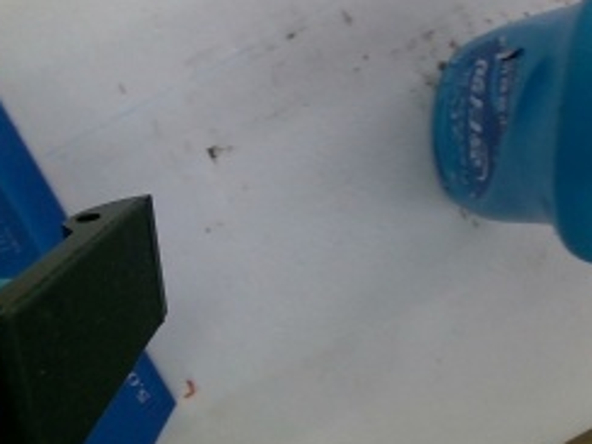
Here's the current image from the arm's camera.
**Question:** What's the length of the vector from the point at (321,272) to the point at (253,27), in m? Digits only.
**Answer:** 0.139

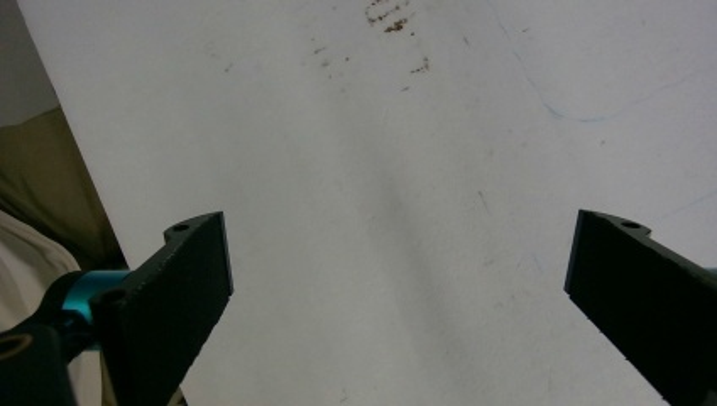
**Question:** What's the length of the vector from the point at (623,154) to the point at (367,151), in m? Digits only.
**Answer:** 0.164

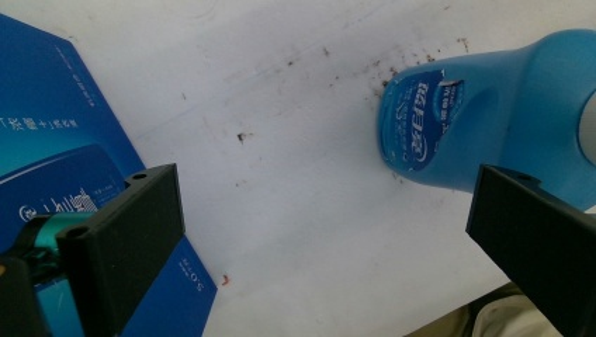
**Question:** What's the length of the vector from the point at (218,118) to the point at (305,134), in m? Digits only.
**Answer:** 0.076

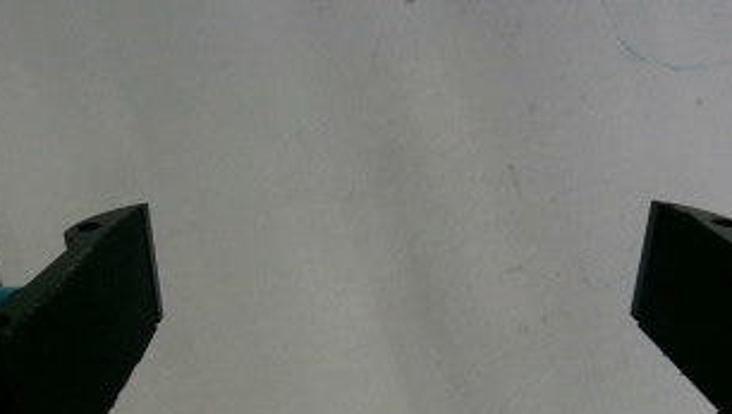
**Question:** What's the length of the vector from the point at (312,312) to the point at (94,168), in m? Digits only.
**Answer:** 0.118

